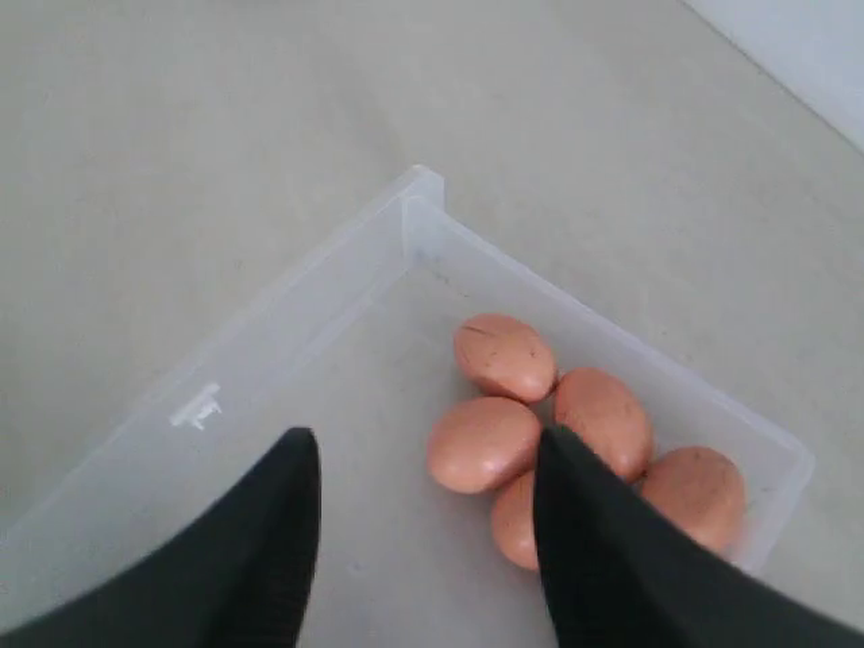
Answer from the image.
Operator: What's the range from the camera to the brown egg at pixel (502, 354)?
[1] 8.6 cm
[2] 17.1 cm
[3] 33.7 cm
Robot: 3
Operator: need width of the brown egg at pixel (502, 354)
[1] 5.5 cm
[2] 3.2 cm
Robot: 1
